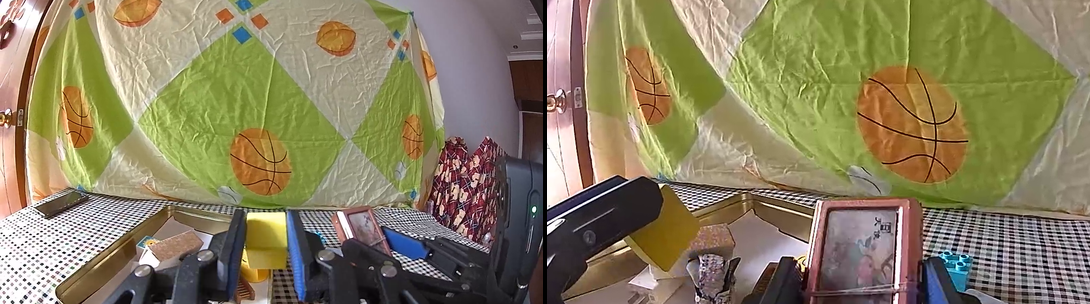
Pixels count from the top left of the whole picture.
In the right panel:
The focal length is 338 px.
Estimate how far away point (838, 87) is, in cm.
45.8
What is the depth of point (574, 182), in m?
0.662
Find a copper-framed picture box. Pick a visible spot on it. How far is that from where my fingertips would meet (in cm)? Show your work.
Where the fingertips would meet: at (861, 270), depth ≈ 12.9 cm
Copper-framed picture box: at (858, 295), depth ≈ 10.8 cm
Ahead = object depth - fingertip depth = 10.8 - 12.9 = -2.1 cm
Right of the fingertips ≈ -0.1 cm
Down from the fingertips ≈ 0.2 cm
Straight-line distance = √(ahead² + right² + down²) = √((-2.1)² + (-0.1)² + 0.2²) = 2.1 cm
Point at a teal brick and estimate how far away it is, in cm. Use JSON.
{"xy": [957, 265], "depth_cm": 27.1}
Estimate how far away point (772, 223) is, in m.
0.404
